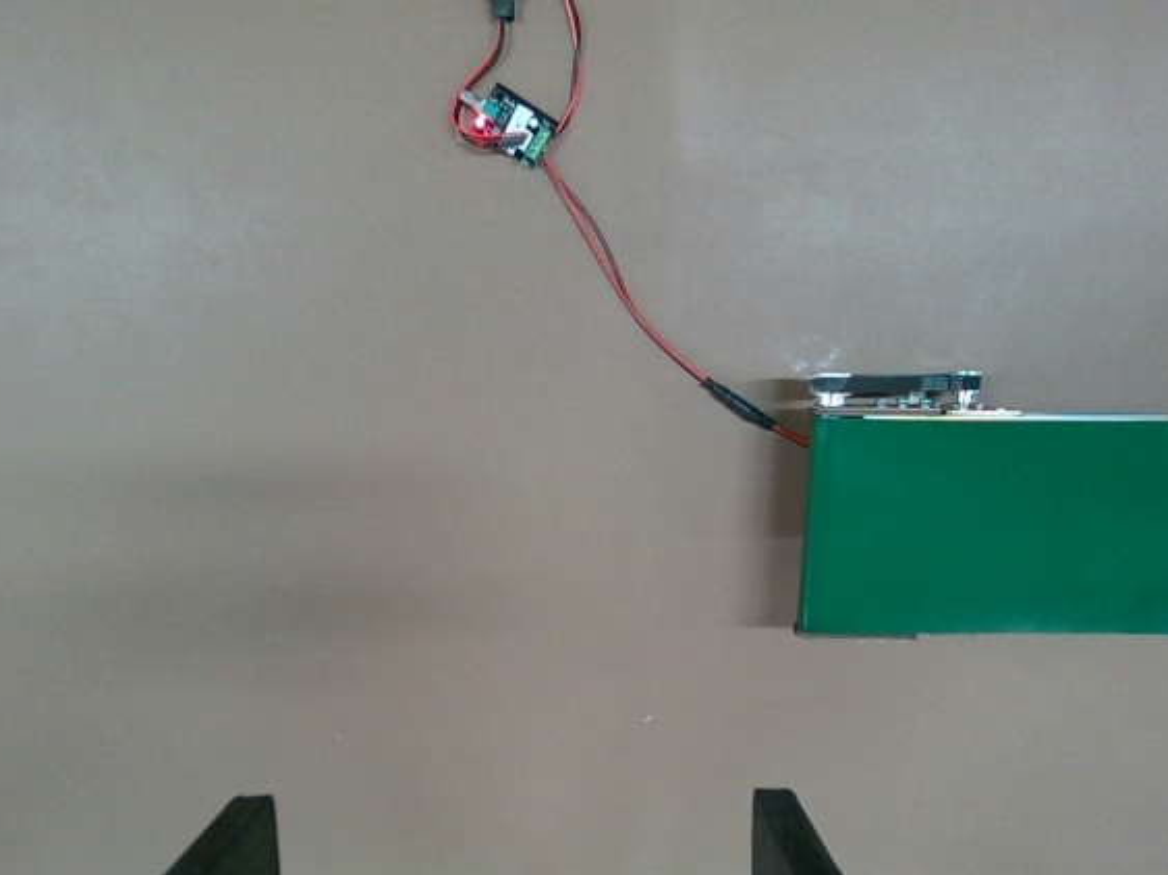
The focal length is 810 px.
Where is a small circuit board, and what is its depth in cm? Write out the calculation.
Position in the image: (530, 129)
Endpoints: (482, 105), (547, 147)
Span in pixels = √((547 − 482)² + (147 − 105)²) = 77 px
Physical span ≈ 5.0 cm
Depth = focal length × physical span / span in pixels = 810 × 5.0 / 77 = 52.6 cm
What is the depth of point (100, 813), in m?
0.67
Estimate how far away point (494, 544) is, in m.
0.61
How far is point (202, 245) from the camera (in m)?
0.56
